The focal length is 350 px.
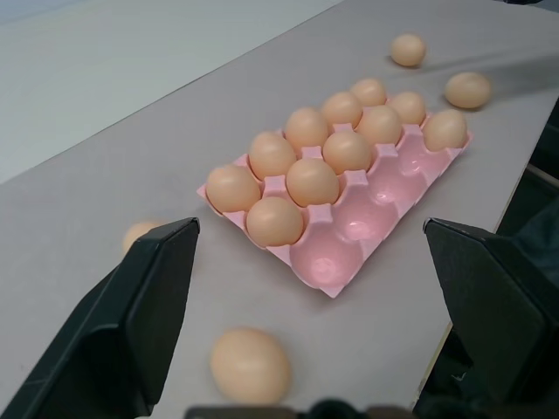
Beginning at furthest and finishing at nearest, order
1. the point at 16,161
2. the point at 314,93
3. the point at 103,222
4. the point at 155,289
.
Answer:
the point at 314,93, the point at 16,161, the point at 103,222, the point at 155,289

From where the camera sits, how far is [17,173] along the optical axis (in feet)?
1.04

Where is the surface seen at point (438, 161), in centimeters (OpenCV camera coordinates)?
(13.7, -4.2, 29.6)

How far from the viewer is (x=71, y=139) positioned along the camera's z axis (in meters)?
0.35

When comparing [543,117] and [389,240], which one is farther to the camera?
[543,117]

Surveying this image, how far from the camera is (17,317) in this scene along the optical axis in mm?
228

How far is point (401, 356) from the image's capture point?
0.697 feet

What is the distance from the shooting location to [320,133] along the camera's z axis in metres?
0.30

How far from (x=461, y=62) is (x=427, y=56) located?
4.5 centimetres

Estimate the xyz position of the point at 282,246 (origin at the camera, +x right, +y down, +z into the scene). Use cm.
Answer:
(0.2, 2.4, 22.9)

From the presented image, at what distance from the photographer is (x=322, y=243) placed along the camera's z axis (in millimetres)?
249

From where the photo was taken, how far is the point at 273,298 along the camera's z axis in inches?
9.38

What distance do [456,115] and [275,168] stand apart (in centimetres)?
17.5

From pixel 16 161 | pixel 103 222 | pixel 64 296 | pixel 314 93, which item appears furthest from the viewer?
pixel 314 93

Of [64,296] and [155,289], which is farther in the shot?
[64,296]

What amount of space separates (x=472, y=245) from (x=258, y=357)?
136 millimetres

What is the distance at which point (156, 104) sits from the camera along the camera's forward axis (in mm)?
393

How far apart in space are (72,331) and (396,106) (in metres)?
0.33

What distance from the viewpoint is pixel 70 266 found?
254 mm

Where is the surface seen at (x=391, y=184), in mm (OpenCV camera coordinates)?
(94, -22, 291)

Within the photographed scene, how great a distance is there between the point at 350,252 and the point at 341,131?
104mm

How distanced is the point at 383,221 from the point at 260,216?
0.10 m

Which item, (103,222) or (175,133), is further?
(175,133)
